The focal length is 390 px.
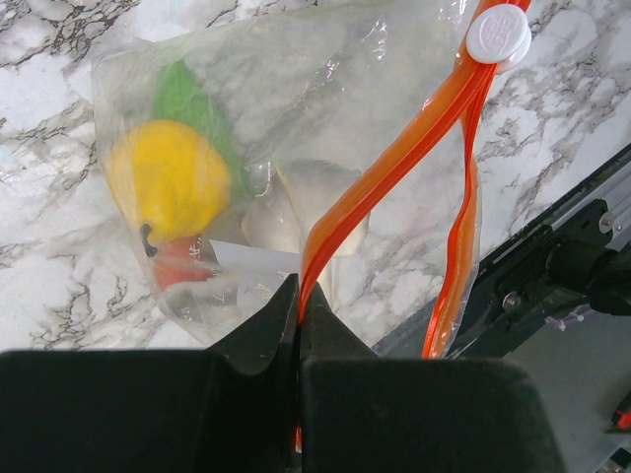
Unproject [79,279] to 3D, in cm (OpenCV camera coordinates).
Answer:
(-18.8, 3.0, 30.1)

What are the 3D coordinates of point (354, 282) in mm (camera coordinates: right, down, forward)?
(37, 42, 398)

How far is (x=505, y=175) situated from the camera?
44.0cm

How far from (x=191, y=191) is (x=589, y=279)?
43.8cm

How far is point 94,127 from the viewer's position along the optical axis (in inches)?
11.03

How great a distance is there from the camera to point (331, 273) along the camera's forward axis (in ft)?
1.258

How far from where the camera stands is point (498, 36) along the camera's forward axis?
0.102 metres

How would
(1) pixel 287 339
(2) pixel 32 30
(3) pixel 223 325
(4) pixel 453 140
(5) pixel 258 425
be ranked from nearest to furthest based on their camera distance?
(5) pixel 258 425, (1) pixel 287 339, (2) pixel 32 30, (3) pixel 223 325, (4) pixel 453 140

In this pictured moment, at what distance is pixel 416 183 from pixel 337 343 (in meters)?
0.339

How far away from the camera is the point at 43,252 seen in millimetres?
287

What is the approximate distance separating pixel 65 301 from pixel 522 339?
53.0cm

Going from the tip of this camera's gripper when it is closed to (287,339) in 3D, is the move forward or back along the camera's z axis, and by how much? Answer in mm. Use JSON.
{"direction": "back", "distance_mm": 63}

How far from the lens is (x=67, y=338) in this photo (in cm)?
30.8

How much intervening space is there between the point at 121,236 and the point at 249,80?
16.3cm

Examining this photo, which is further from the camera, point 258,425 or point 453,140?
point 453,140

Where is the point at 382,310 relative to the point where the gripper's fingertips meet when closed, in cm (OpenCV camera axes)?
(7.6, 5.7, 27.2)

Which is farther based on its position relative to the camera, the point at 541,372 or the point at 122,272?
the point at 541,372

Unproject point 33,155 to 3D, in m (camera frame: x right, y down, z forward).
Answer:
(-0.202, -0.061, 0.270)

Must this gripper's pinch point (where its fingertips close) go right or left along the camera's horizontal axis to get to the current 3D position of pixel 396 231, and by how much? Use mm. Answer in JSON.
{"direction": "right", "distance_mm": 88}

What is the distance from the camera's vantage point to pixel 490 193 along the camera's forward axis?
0.439m

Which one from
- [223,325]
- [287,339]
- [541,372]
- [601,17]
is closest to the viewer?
[287,339]

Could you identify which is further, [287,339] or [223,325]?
[223,325]

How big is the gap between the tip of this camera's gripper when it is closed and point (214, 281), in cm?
17.0

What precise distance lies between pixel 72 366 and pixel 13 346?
0.346 metres

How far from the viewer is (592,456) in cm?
66.6

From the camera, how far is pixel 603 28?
0.443 metres

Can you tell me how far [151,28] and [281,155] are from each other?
134 millimetres
